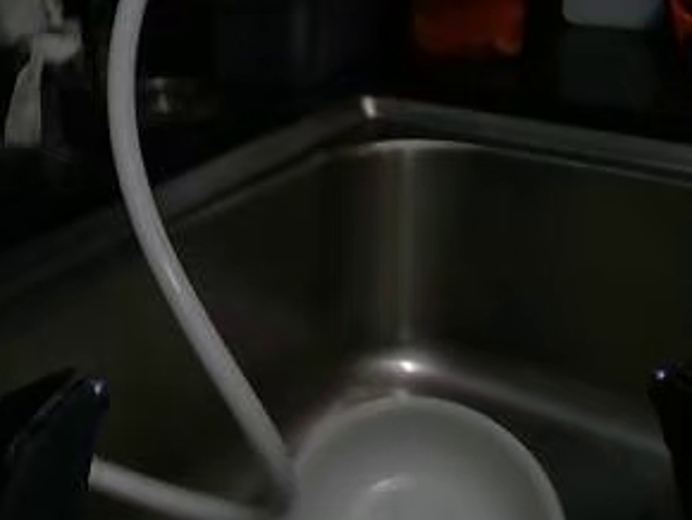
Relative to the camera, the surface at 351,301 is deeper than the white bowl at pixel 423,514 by one hundred five millimetres.
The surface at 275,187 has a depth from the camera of six hundred millimetres.
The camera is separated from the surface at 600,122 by six hundred forty-five millimetres.
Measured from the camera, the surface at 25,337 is four hundred sixty-two millimetres away.
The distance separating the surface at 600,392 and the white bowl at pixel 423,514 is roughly one hundred sixty-eight millimetres.
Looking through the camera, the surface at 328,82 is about seven hundred millimetres away.
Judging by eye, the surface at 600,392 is six hundred sixty-eight millimetres from the camera.
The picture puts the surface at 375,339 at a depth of seven hundred two millimetres.
